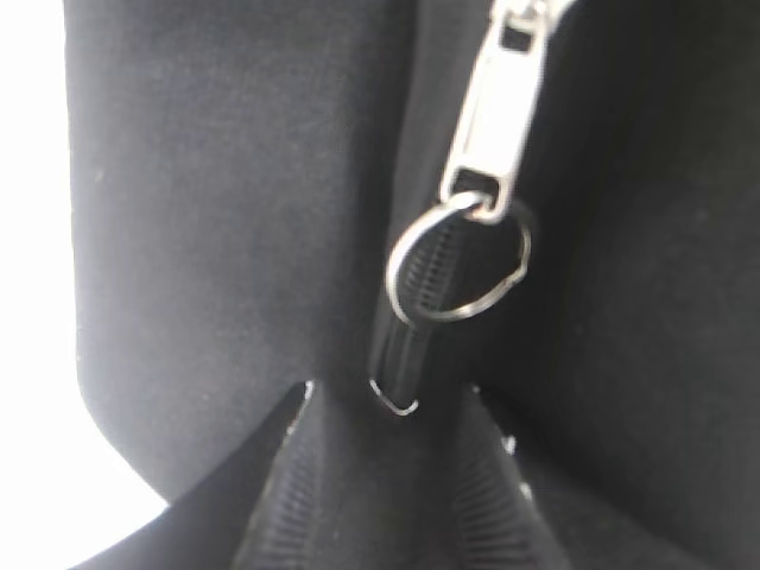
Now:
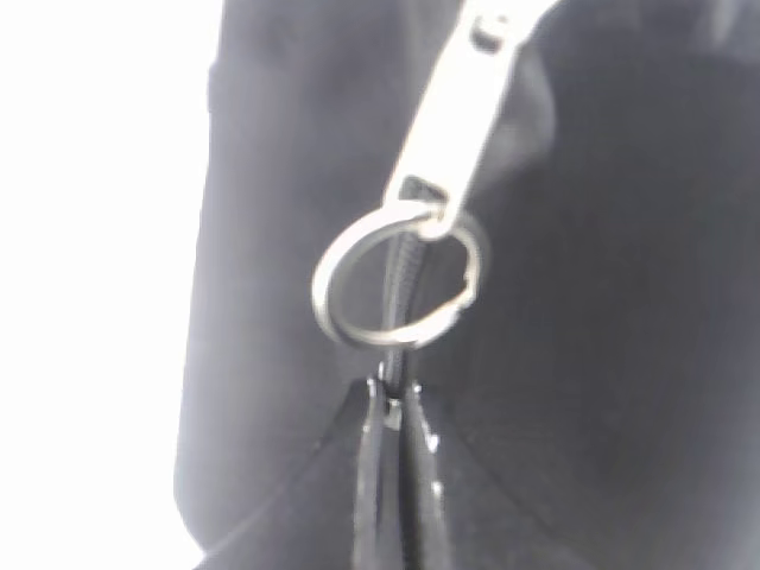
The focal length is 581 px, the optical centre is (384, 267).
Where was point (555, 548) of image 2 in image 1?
on the gripper
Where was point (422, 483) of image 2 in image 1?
on the gripper
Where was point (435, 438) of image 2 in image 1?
on the gripper
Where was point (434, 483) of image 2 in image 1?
on the gripper
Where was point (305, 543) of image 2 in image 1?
on the gripper
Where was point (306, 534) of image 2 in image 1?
on the gripper
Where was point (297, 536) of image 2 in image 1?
on the gripper
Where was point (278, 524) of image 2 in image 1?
on the gripper
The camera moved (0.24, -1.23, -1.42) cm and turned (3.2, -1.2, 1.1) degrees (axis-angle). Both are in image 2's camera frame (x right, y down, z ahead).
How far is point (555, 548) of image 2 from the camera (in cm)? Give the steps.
Match in image 1: it moves with the camera, so can't triangulate
Depth by eye ≈ 6.7 cm
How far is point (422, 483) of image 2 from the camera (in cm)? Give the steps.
Match in image 1: it moves with the camera, so can't triangulate
Depth by eye ≈ 8.1 cm
